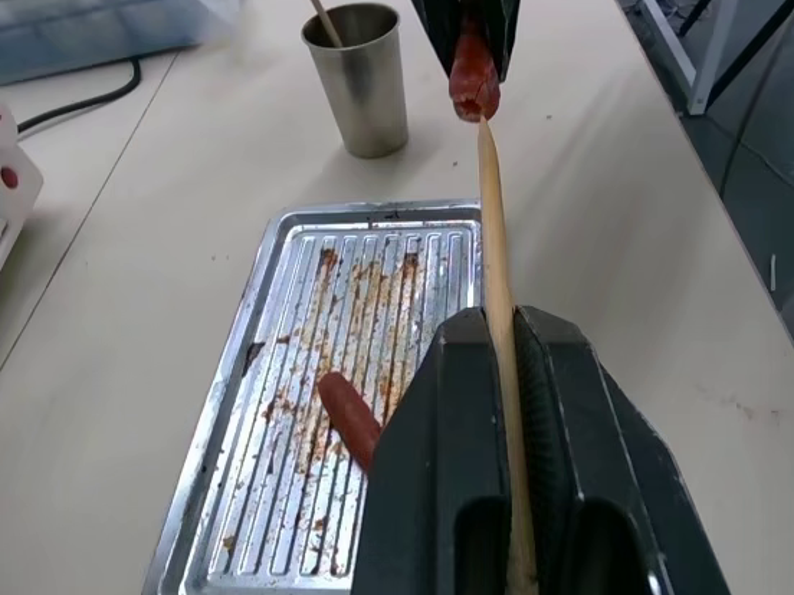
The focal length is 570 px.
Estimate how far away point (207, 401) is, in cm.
26.7
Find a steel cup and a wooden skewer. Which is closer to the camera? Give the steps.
Steel cup: at (357, 78), depth ≈ 34.3 cm
Wooden skewer: at (494, 230), depth ≈ 12.0 cm
Compare the depths: 12.0 < 34.3
Closer: wooden skewer
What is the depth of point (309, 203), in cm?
36.8
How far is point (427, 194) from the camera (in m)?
0.36
